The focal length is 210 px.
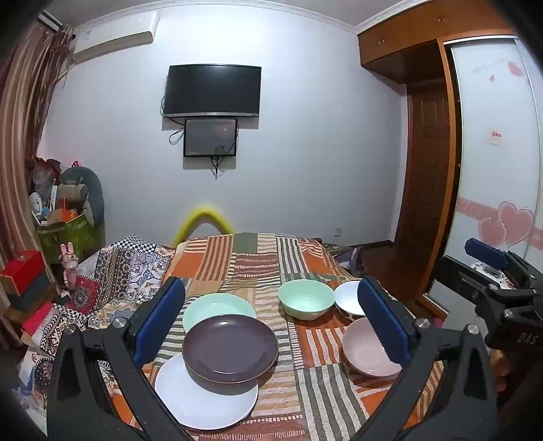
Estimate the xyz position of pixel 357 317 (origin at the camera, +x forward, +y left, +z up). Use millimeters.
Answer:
(424, -202, -232)

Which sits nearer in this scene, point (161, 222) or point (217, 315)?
point (217, 315)

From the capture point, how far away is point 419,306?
1.214 meters

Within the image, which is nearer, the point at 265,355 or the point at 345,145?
the point at 265,355

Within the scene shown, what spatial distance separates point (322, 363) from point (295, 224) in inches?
61.71

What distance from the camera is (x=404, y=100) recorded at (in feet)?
5.916

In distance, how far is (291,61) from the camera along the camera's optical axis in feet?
4.677

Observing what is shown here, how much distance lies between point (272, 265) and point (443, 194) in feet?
6.068

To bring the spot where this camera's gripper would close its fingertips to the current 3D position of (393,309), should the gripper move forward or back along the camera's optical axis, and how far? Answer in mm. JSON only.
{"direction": "back", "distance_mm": 55}

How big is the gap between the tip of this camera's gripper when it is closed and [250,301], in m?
0.452

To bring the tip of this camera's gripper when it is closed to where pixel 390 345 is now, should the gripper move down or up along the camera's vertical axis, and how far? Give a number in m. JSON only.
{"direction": "down", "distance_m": 0.020}

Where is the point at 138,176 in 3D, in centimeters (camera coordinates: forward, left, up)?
(137.5, 105.6, 33.3)

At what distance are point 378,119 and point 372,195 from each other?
0.833m

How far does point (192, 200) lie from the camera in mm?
1561

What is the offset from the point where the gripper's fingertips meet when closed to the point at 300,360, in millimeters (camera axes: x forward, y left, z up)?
(213, -57, -247)

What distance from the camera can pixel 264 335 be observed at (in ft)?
1.302

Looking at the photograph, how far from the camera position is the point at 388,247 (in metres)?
2.289

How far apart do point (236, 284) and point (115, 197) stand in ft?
4.627

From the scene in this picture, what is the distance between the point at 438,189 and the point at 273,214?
1.670 m

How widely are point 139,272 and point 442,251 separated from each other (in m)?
1.832

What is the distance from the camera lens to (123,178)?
4.374ft

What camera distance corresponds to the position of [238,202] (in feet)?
5.485

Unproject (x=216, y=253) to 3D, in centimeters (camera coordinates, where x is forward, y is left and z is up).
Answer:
(87.6, 24.4, -15.0)

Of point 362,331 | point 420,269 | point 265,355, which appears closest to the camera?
point 265,355

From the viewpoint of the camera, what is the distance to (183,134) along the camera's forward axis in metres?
1.395

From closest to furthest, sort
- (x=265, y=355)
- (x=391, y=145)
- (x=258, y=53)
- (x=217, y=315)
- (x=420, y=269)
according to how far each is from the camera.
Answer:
(x=265, y=355) < (x=217, y=315) < (x=258, y=53) < (x=420, y=269) < (x=391, y=145)
